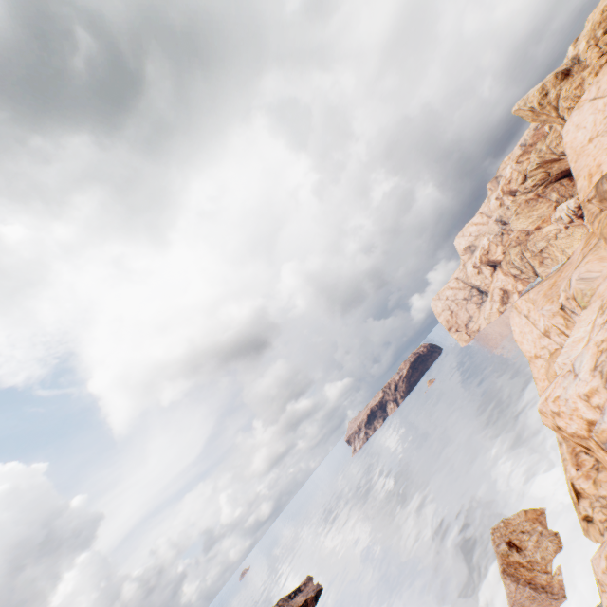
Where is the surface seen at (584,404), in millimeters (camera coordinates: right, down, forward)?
(11792, 4236, 12727)

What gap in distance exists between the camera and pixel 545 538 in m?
35.5

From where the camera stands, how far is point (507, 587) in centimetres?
3344

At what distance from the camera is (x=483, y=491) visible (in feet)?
175

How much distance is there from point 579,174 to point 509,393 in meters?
62.4

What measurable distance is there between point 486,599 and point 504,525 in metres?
8.69

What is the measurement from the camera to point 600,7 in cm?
7488

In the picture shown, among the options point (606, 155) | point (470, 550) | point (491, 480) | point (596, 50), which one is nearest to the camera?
point (606, 155)

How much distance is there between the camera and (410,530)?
217 ft

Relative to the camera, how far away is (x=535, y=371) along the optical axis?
123 ft

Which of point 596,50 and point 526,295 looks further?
point 596,50

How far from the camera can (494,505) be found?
48.2 meters

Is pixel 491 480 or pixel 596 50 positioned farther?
pixel 596 50

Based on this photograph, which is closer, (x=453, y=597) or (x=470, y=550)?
(x=453, y=597)

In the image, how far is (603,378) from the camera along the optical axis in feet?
37.8

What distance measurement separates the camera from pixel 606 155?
24156 mm

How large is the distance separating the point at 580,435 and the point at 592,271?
46.2 ft

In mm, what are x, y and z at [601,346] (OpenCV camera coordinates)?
(11817, 1710, 12023)

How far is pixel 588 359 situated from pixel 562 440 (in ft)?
108

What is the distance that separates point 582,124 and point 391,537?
84098mm

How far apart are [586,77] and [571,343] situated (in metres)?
92.6

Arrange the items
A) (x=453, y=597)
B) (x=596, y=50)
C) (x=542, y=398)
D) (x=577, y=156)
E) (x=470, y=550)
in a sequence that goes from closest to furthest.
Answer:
(x=542, y=398), (x=577, y=156), (x=453, y=597), (x=470, y=550), (x=596, y=50)

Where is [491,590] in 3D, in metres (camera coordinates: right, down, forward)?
(23.13, 35.24, 37.28)
